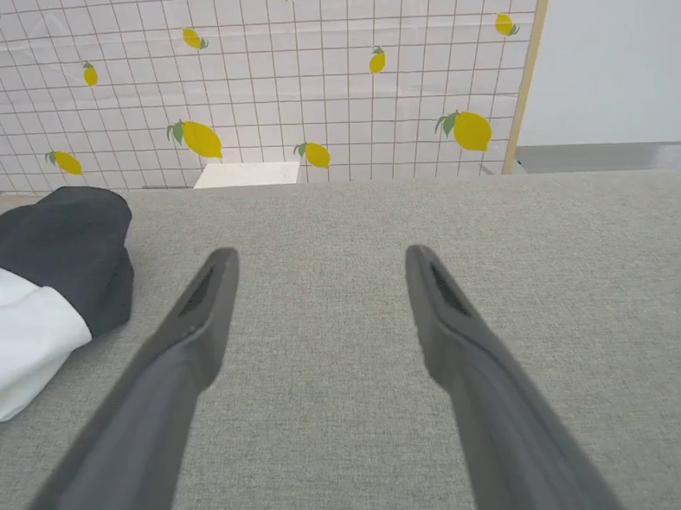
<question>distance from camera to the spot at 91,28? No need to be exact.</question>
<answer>29 in.</answer>
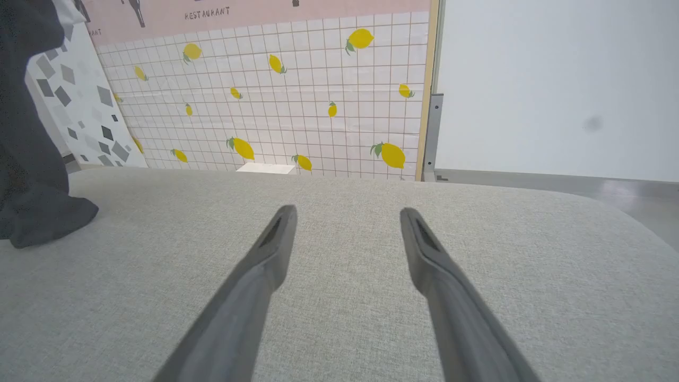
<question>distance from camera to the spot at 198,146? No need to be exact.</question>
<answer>41 in.</answer>
